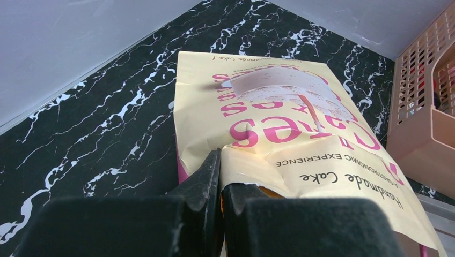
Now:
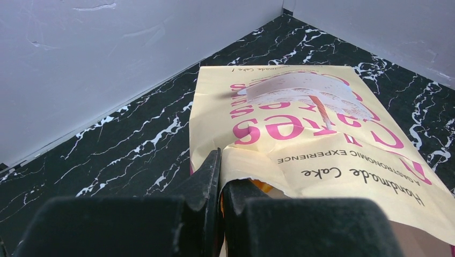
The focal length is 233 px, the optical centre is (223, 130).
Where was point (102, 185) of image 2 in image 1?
[73, 163]
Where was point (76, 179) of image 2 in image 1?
[42, 161]
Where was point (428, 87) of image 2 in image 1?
[354, 49]
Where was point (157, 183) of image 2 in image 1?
[132, 153]
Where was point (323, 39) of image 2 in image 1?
[268, 9]
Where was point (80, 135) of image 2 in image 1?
[35, 116]
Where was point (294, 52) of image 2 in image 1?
[244, 21]
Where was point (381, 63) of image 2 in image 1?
[317, 29]
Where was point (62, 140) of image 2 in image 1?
[13, 123]
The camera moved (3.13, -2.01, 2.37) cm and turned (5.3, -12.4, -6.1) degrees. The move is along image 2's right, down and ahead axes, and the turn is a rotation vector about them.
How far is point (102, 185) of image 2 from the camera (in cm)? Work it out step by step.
Match in image 1: (73, 163)
Lens distortion: small
Without the rotation = (73, 163) rotated by (-5.3, 12.4, 6.1) degrees = (132, 168)
Shift in x = 132 - 102 = 30 px
Pixels from centre = 132 - 223 = -91 px
Depth = (focal length × move right - pixels from centre × move ahead) / shift = (233 × 3.13 - (-91) × 2.37) / 30 = (729.29 - (-215.67)) / 30 = 944.96 / 30 = 31.5 cm
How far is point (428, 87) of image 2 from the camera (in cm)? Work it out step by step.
Match in image 1: (354, 49)
Lens distortion: small
Without the rotation = (354, 49) rotated by (-5.3, 12.4, 6.1) degrees = (434, 80)
Shift in y = 80 - 87 = -7 px, too small to triangulate
Depth ≈ 45.3 cm
